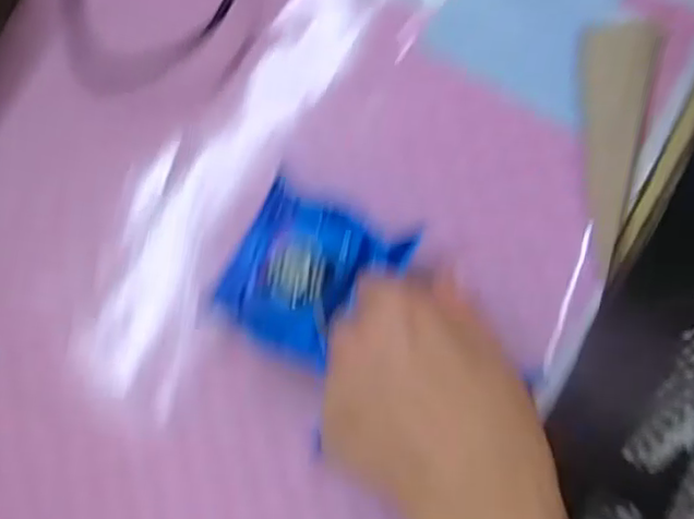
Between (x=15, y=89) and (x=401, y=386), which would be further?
(x=15, y=89)

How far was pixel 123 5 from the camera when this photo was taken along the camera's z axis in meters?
0.391

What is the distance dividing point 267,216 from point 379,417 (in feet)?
0.460

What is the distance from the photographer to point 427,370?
0.248 m

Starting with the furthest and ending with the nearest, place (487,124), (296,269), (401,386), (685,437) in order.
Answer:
(685,437), (487,124), (296,269), (401,386)

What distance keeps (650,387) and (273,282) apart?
12.76 inches

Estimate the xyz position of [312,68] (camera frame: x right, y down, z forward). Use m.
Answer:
(-0.020, -0.110, 0.394)

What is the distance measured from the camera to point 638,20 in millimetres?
379

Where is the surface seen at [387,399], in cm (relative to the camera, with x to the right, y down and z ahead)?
(1.5, 5.0, 24.5)

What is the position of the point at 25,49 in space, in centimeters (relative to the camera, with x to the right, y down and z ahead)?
(-18.8, -12.3, 40.0)

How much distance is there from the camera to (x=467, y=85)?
376mm

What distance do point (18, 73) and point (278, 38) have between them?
6.02 inches

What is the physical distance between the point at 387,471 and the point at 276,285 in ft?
0.391

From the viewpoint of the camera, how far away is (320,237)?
1.101ft

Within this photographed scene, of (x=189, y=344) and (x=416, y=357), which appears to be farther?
(x=189, y=344)

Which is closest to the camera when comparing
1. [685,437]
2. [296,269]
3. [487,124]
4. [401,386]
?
[401,386]

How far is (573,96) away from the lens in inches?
14.64

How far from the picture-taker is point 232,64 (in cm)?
39.6

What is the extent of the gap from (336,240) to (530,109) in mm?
133

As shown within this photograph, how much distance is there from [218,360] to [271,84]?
0.159 m

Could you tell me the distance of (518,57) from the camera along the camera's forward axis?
0.379 metres

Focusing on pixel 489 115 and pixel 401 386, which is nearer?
pixel 401 386

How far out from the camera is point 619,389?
51.6cm
